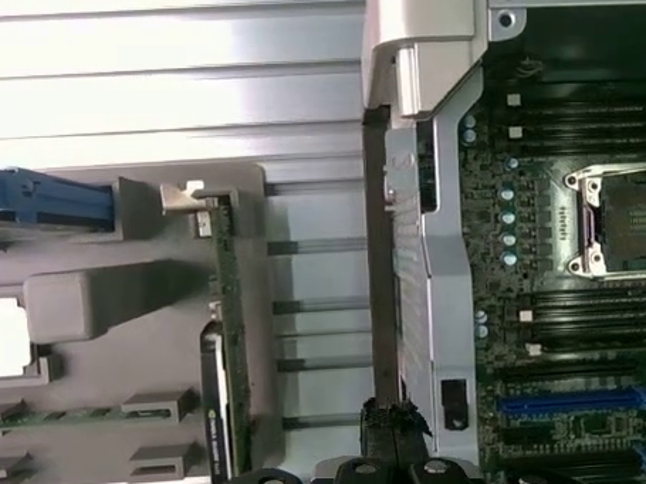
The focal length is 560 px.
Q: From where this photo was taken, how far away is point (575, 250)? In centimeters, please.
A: 35.1 cm from the camera.
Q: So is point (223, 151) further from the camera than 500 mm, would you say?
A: no
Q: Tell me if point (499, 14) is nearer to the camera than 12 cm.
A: no
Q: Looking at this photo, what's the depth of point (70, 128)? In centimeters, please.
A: Roughly 38.7 cm from the viewpoint.
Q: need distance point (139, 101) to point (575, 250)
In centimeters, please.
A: Around 30.4 cm.
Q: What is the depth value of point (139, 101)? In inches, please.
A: Depth: 15.1 in.
